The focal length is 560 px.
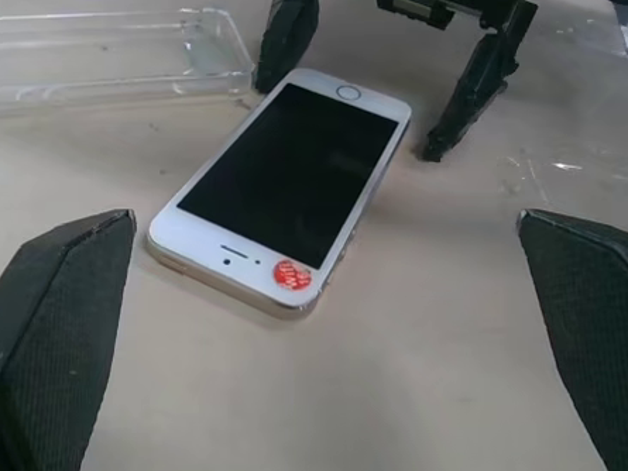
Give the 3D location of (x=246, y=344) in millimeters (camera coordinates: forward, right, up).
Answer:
(146, -18, -28)

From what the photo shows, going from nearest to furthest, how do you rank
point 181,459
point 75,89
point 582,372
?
1. point 582,372
2. point 181,459
3. point 75,89

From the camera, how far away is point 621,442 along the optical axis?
0.074m

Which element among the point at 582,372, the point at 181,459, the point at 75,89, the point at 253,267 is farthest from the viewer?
the point at 75,89

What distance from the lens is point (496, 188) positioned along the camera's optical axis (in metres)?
0.207

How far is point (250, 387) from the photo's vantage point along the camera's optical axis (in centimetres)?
13.7

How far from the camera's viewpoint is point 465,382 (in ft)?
0.483

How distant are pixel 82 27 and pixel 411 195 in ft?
0.526

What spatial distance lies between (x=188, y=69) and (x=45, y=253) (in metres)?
0.173

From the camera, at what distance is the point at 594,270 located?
81 mm

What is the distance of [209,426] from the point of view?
12.8 centimetres

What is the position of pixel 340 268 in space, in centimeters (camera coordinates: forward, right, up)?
(16.9, 0.8, -1.0)

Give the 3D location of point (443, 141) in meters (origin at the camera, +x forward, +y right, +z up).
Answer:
(0.212, 0.049, 0.036)

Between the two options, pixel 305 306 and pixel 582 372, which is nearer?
pixel 582 372

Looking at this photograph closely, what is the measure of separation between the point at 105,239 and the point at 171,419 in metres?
0.060

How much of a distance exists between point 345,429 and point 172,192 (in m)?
0.092

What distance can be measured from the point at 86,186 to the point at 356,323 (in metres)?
0.095

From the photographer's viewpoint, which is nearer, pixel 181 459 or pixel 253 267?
pixel 181 459

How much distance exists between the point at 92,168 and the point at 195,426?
0.318 ft

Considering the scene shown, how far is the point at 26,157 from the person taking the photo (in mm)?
178

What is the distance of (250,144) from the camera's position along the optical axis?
0.652 feet

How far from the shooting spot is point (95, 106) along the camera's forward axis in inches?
7.97
